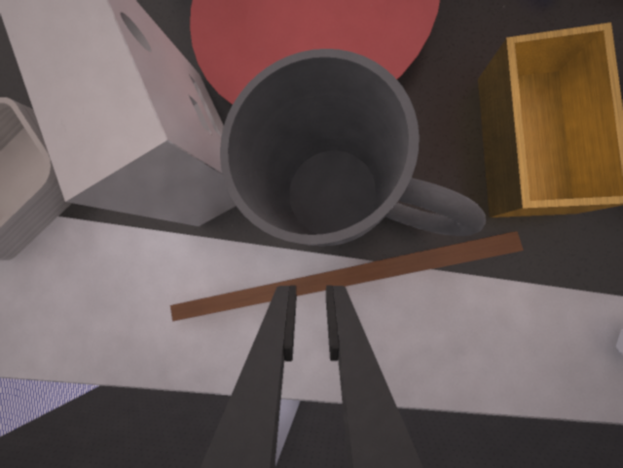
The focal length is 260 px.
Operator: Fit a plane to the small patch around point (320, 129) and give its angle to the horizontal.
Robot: 85°
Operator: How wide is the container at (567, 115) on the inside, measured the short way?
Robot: 0.04 meters
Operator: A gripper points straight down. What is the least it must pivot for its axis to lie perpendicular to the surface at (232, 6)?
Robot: 24°
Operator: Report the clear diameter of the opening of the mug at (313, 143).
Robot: 0.07 meters
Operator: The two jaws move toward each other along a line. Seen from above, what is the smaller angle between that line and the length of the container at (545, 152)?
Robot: 89°
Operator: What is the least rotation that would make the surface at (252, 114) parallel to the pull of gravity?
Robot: 0°
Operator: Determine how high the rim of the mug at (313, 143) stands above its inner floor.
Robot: 0.08 meters
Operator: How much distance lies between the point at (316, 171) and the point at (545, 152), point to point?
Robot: 0.14 meters
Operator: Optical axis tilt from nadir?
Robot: 11°
